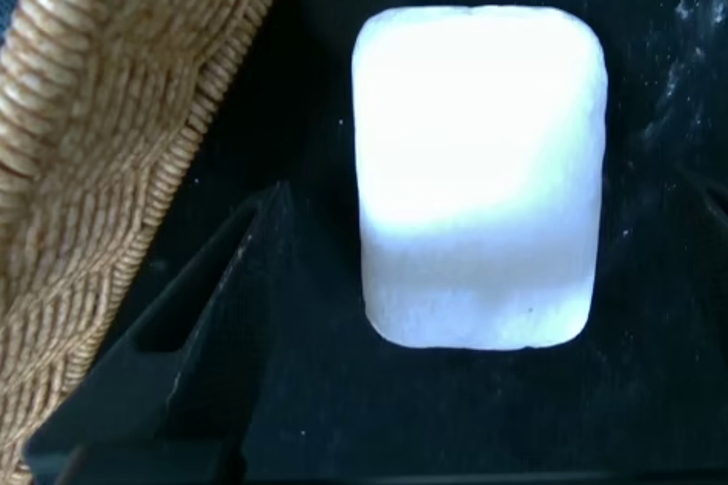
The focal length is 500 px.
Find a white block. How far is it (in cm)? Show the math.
Position in the image: (479, 177)
Edges: (479, 6), (479, 349)
Span in the image = 349 - 6 = 343 px
True span: about 8.3 cm
Depth = focal length * true span / span in the image = 500 * 8.3 / 343 = 12.1 cm
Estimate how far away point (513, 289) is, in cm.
12.5
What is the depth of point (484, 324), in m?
0.127
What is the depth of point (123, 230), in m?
0.126
